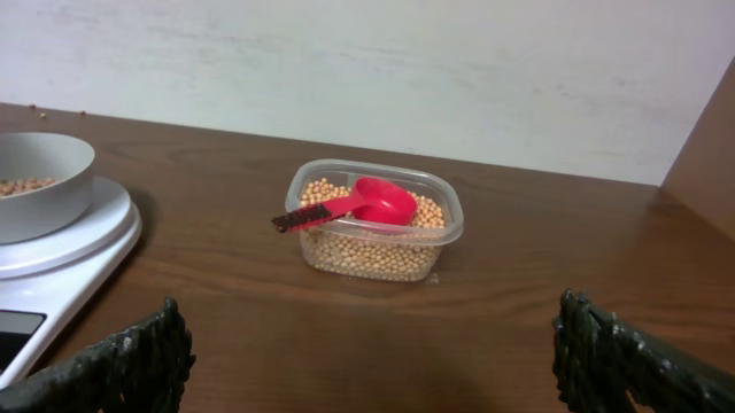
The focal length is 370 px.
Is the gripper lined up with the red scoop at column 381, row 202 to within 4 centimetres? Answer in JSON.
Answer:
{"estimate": false}
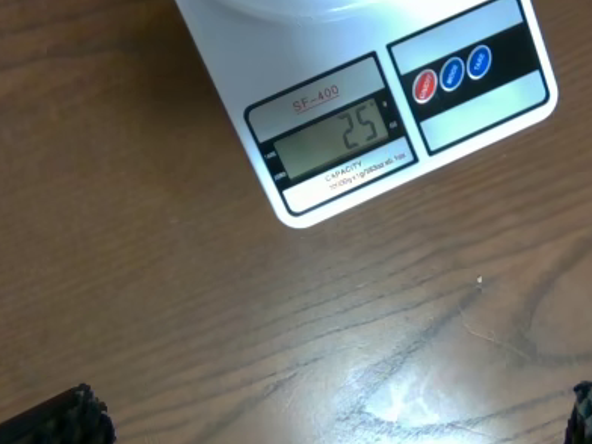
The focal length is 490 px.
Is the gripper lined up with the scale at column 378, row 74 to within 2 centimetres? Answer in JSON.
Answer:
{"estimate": false}
